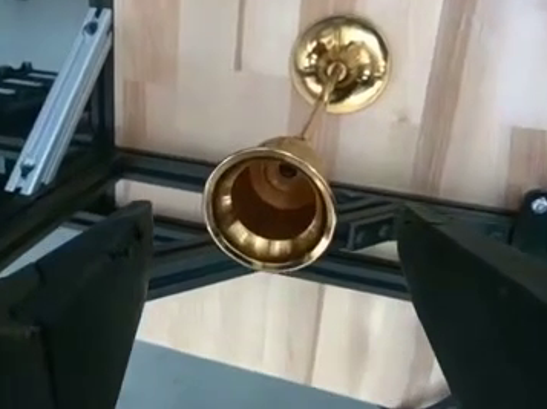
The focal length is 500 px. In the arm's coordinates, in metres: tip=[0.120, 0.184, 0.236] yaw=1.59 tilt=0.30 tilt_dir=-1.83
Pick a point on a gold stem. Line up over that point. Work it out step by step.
Gold stem: at (333, 72)
Where the gripper would land: (293, 191)
Offset right in the image ~ -0.011 m (measured parallel to the ground, though from here the point appears right of the landing spot)
Offset up in the image ~ -0.001 m
Image right, in the arm's axes = (cos(yaw), sin(yaw)) = (cos(1.59), sin(1.59)) = (-0.019, 1.000)
Image up, in the arm's axes = (-sin(yaw), cos(yaw)) = (-1.000, -0.019)
Move = offset right * image right + offset up * image up = -0.011 * (-0.019, 1.000) + (-0.001) * (-1.000, -0.019) = (0.001, -0.011) m
Goal = tip + move = (0.120, 0.184) + (0.001, -0.011) = (0.121, 0.173) m
Length of the move = sqrt(0.001**2 + (-0.011)**2) = 0.011 m
Already lined up (within 0.02 m)? 0.011 < 0.02, so yes
